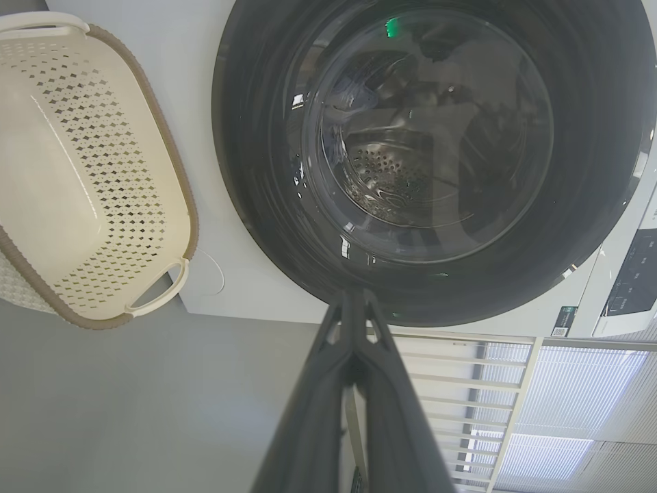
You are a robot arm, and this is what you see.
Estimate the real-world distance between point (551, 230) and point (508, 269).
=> Taking depth into account, point (551, 230) and point (508, 269) are 2.7 in apart.
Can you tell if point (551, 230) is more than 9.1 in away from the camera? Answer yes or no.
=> Yes.
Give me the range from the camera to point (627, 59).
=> Looking through the camera, point (627, 59) is about 10.1 in away.
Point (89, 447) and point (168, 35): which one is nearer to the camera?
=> For point (89, 447) versus point (168, 35), closer to the camera is point (168, 35).
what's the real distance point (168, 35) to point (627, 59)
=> Point (168, 35) and point (627, 59) sit about 17.8 in from each other.
